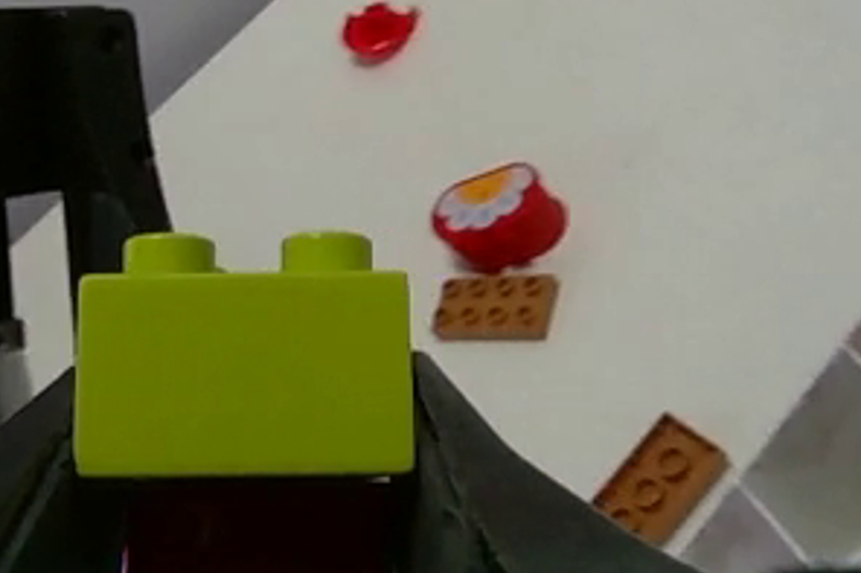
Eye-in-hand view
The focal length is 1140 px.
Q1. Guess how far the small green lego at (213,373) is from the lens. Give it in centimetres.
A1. Roughly 10.6 cm.

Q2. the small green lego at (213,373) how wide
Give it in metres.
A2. Roughly 0.019 m.

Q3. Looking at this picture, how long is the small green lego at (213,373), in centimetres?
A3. Roughly 3.1 cm.

